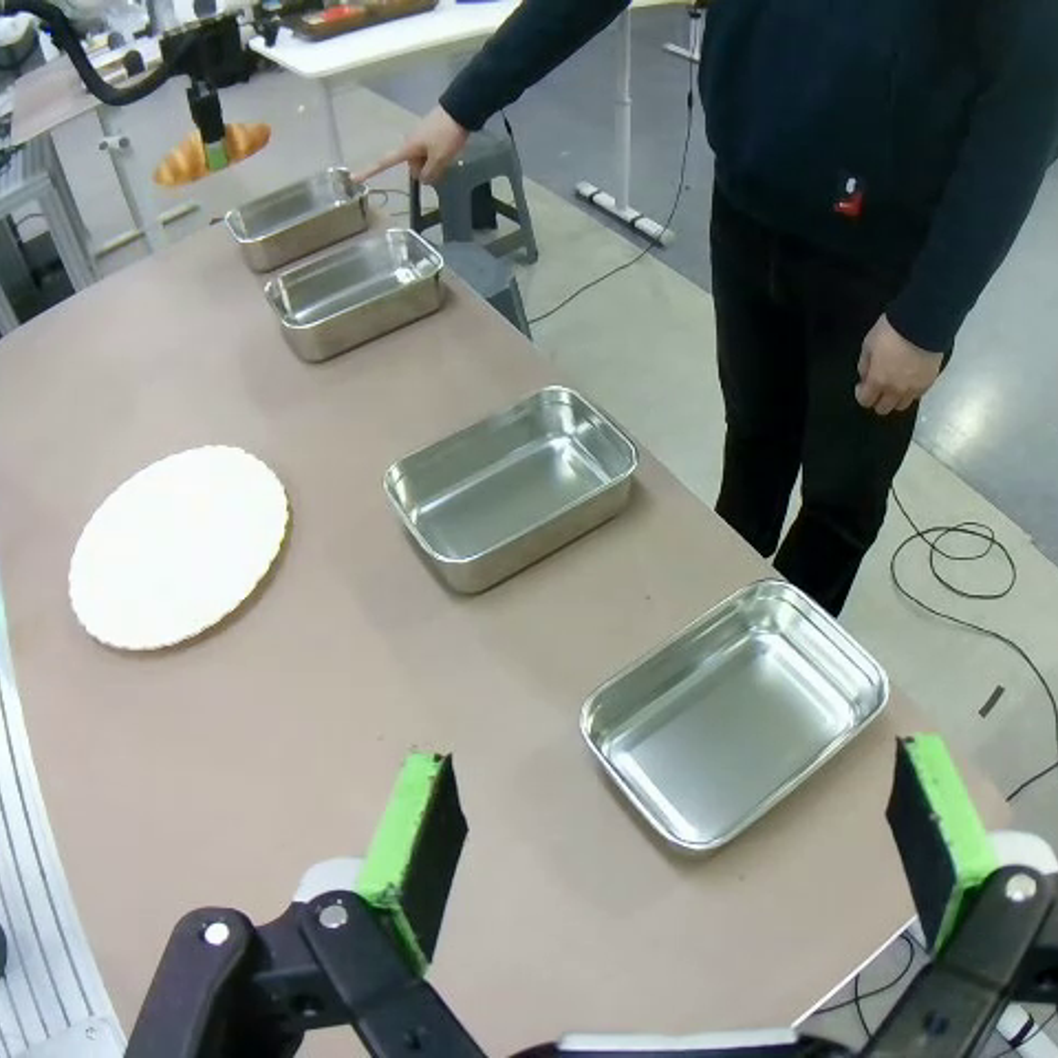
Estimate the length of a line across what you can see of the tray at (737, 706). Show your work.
True size ≈ 18.5 cm
Edges: (628, 795), (837, 621)
Size in pixels = √((837 - 628)² + (795 - 621)²) = 272 px
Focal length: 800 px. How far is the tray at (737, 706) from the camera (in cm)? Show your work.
Depth = focal length · true size / size in pixels = 800 · 18.5 / 272 = 54.4 cm
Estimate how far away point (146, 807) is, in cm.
48.7
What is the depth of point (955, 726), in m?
1.471
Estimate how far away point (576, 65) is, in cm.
380.3
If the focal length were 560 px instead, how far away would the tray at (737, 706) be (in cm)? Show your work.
Depth = focal length · true size / size in pixels = 560 · 18.5 / 272 = 38.1 cm
